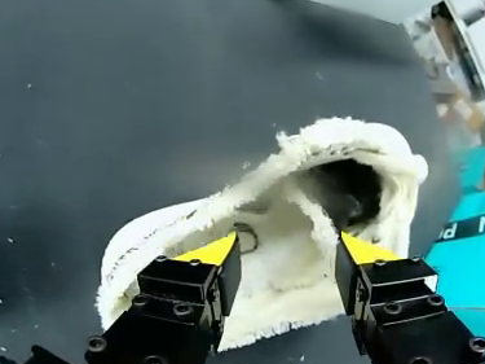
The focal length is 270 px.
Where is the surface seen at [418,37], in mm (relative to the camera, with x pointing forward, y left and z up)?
(1597, -1363, 1120)

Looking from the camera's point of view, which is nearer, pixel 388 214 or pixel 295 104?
pixel 388 214

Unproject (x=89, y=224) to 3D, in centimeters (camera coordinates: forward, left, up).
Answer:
(14.6, 9.3, -2.8)

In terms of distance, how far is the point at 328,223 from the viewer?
4.50 inches

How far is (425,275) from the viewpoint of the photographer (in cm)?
7.5

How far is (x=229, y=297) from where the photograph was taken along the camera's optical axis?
10.4cm

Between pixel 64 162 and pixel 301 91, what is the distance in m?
0.20

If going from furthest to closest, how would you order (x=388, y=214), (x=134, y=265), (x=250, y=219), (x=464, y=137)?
(x=464, y=137), (x=250, y=219), (x=388, y=214), (x=134, y=265)

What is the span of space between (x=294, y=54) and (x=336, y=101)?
0.06 m

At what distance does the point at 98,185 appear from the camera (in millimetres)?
152

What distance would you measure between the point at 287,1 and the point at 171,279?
279 millimetres

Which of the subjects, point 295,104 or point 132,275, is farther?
point 295,104

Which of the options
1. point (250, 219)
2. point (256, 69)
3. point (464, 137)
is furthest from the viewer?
point (464, 137)

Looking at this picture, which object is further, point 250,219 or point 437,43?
point 437,43

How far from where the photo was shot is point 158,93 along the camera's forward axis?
17.5 cm

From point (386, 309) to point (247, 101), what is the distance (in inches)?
6.86

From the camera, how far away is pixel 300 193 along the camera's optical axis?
121mm

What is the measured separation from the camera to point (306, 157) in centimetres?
10.8

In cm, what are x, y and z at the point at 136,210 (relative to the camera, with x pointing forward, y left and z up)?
(16.1, 6.6, -1.9)

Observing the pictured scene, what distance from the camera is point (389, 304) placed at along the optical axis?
71 millimetres

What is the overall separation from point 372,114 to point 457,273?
211 mm

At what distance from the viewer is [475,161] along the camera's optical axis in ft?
3.64

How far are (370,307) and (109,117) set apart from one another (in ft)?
0.56
